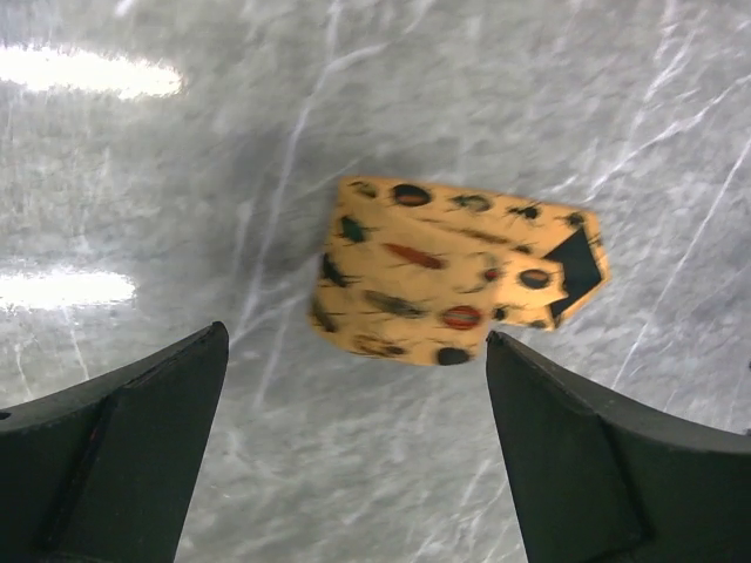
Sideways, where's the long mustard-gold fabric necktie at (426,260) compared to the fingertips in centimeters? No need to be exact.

right by 3 centimetres

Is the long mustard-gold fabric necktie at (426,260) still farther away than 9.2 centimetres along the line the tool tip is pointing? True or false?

false

